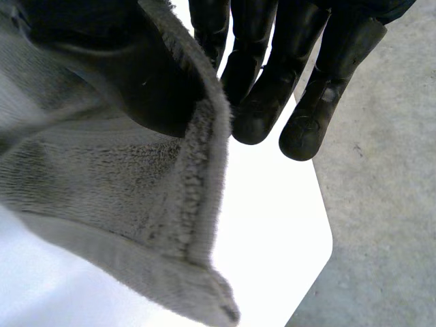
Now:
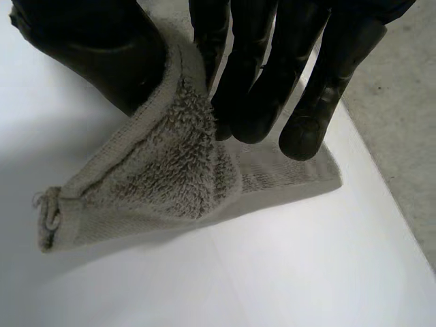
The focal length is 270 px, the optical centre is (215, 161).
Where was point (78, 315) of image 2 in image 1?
out of view
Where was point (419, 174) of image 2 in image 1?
[337, 151]
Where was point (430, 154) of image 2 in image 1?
[349, 135]
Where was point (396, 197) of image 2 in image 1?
[316, 168]
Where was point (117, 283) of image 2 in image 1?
out of view
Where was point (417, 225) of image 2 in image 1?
[328, 194]
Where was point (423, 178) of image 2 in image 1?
[340, 154]
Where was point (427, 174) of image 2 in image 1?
[344, 151]
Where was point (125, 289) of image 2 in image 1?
out of view
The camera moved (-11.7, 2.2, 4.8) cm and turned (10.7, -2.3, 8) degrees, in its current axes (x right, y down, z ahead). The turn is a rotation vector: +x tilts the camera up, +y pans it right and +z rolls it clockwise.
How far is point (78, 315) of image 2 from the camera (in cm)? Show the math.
Same point in image 1: out of view, so can't triangulate
Depth ≈ 13.3 cm
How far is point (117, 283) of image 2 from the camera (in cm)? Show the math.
Same point in image 1: out of view, so can't triangulate
Depth ≈ 14.8 cm
